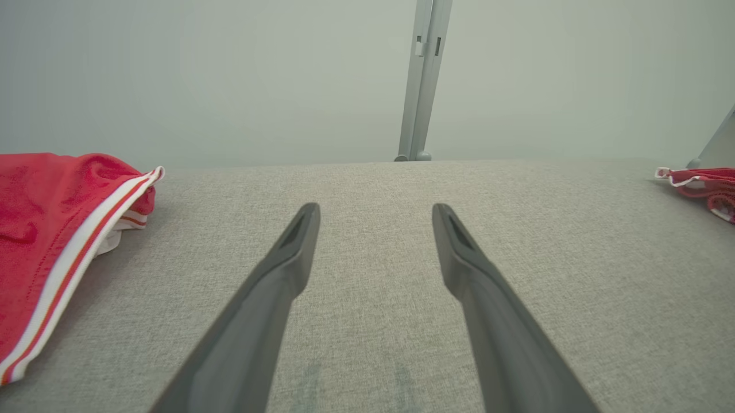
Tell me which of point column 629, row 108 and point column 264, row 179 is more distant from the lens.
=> It would be point column 629, row 108.
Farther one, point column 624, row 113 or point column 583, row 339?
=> It's point column 624, row 113.
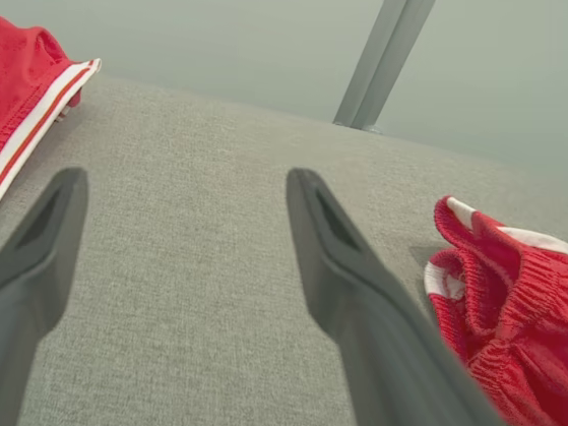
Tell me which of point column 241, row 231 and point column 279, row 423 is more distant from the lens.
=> It would be point column 241, row 231.
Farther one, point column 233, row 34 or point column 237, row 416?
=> It's point column 233, row 34.
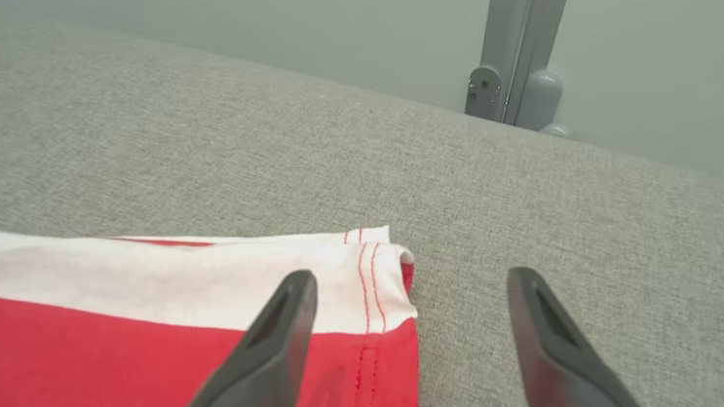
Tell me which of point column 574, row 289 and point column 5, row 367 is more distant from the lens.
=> It would be point column 574, row 289.
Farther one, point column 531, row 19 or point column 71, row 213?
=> It's point column 531, row 19.
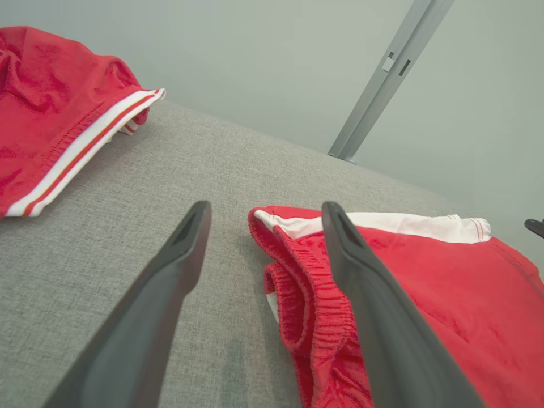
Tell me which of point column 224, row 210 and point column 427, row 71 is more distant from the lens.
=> It would be point column 427, row 71.
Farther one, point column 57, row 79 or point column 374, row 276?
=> It's point column 57, row 79.
